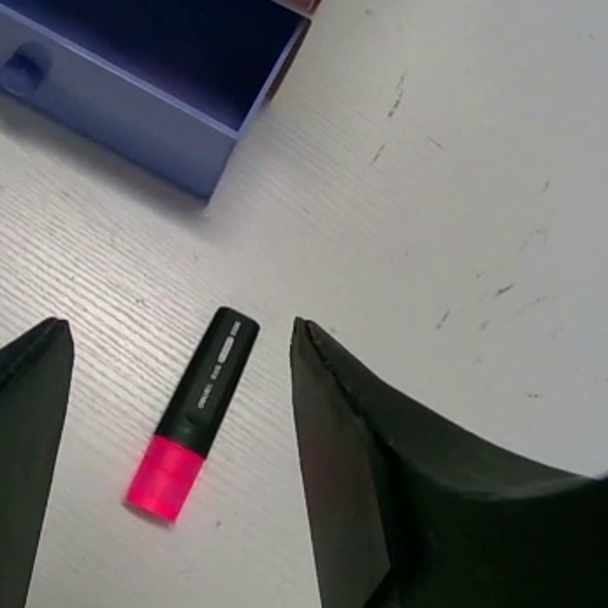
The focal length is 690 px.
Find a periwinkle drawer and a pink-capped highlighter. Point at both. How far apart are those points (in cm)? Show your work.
Periwinkle drawer: at (74, 13), depth ≈ 39.8 cm
Pink-capped highlighter: at (183, 438), depth ≈ 31.9 cm
Difference in the image plane ≈ 23.5 cm
Depth difference = 39.8 - 31.9 = 7.9 cm
Distance = √(difference in the image plane² + depth difference²) = √(23.5² + 7.9²) = 24.8 cm
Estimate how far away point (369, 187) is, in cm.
39.8
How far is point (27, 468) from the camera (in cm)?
11.4
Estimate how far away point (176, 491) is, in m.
0.312
